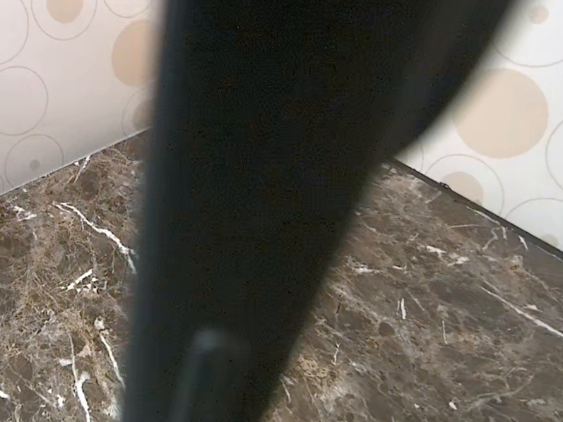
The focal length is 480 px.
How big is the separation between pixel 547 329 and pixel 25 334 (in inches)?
21.41

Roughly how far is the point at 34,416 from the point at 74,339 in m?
0.09

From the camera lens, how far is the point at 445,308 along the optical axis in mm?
571

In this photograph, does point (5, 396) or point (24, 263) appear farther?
point (24, 263)

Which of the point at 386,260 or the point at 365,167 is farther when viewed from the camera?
the point at 386,260

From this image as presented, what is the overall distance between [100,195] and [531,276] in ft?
1.74

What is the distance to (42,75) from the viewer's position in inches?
26.21

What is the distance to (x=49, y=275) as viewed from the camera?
539 millimetres

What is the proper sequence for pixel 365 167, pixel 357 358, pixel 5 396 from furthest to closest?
pixel 357 358 → pixel 5 396 → pixel 365 167

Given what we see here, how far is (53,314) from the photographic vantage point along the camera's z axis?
0.50 metres

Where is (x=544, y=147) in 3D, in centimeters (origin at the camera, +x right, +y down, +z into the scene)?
(28.5, -6.8, 65.7)

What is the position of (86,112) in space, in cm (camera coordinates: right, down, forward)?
(-32.8, -15.8, 75.3)

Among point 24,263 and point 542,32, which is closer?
point 24,263

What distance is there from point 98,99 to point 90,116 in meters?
0.03

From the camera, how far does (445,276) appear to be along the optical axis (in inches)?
23.82

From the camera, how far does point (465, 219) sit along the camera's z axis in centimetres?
68.1

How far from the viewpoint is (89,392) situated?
1.444ft

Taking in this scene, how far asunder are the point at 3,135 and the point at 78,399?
433 millimetres

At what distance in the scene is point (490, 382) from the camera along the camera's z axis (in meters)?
0.51

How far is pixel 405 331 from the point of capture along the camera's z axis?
544 mm

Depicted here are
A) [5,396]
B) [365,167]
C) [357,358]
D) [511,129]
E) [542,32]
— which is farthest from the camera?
[511,129]

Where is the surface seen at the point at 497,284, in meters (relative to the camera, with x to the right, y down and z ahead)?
(0.221, 0.076, 0.606)
